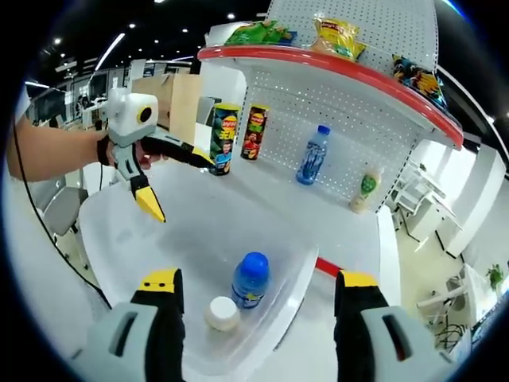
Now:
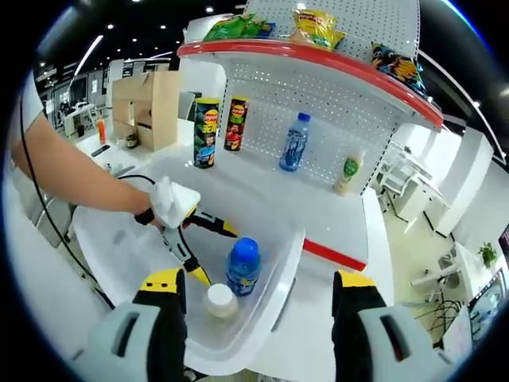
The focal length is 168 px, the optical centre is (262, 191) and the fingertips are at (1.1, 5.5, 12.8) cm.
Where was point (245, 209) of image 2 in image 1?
[258, 222]
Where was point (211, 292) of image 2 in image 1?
[214, 305]
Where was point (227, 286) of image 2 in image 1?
[231, 300]
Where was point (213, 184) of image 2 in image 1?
[227, 192]
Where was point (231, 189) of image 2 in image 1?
[245, 199]
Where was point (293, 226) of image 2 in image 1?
[305, 242]
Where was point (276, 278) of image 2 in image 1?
[285, 294]
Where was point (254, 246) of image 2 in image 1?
[264, 261]
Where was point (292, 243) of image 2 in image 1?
[304, 260]
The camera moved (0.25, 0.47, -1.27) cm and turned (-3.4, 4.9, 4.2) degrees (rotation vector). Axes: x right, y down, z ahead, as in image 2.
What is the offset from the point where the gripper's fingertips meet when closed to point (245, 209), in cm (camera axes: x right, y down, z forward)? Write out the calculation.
Same point in image 1: (258, 222)
Lens distortion: small
Corrected for the turn = (258, 222) rotated by (3.4, -4.9, -4.2) degrees = (246, 213)
Parallax in y = 213 − 209 = 4 px, too small to triangulate
Depth ≈ 34.2 cm
Right of the camera = (x − centre x) × depth / focal length = (245 − 262) × 34.2 / 168 = -3.5 cm
Down from the camera = (y − centre y) × depth / focal length = (209 − 191) × 34.2 / 168 = 3.7 cm
From the fingertips = (right, down, depth) − fingertips = (-3.5, 3.7, 34.2) − (1.1, 5.5, 12.8) = (-4.6, -1.8, 21.4) cm
Between the fingers? no
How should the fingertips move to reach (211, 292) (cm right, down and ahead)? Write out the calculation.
Same point in image 1: (214, 305)
Lens distortion: too large to triangulate
Depth ≈ 21.4 cm
Right of the camera ≈ -7.8 cm
Down from the camera ≈ 15.4 cm
From the fingertips = (right, down, depth) − fingertips = (-7.8, 15.4, 21.4) − (1.1, 5.5, 12.8) = (-8.9, 9.9, 8.6) cm
Between the fingers? no
